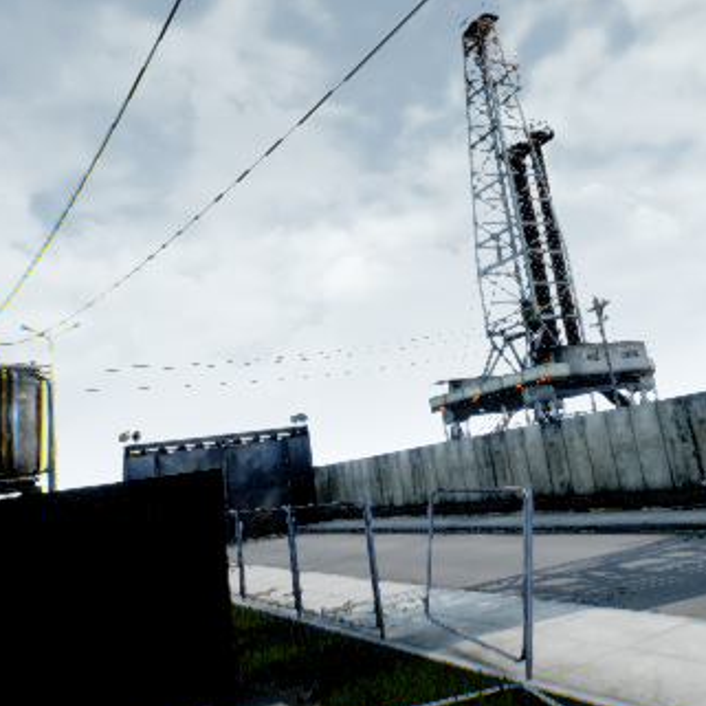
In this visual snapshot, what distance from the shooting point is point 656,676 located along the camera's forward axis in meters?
7.81

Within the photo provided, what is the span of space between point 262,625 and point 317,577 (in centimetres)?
579

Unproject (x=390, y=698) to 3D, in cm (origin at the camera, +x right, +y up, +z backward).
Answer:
(53, -402, -881)

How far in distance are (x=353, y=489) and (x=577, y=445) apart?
2040 centimetres

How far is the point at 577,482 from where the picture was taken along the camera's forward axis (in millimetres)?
26466

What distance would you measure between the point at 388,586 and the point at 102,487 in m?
8.93

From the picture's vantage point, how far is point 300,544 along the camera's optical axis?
35401 mm

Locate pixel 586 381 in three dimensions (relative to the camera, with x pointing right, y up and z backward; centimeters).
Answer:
(1481, -175, -4300)

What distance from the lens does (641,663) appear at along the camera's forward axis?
27.3 ft

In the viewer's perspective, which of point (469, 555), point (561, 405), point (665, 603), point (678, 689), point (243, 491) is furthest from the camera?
point (561, 405)

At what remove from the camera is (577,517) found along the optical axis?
956 inches

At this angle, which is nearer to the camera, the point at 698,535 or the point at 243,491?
the point at 698,535

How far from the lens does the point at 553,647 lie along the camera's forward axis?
380 inches

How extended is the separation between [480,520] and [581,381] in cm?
1714

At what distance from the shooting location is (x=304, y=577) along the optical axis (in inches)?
845

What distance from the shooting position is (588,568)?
52.1ft

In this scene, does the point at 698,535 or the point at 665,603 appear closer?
the point at 665,603

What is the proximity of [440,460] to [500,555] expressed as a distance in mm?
14877

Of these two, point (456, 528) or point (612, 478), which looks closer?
point (612, 478)

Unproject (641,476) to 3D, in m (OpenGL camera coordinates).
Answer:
(9.98, -4.19, -23.58)

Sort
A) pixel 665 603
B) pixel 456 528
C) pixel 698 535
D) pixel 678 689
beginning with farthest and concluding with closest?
pixel 456 528, pixel 698 535, pixel 665 603, pixel 678 689

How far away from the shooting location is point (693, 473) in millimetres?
21603

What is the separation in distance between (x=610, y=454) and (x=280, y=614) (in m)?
14.0
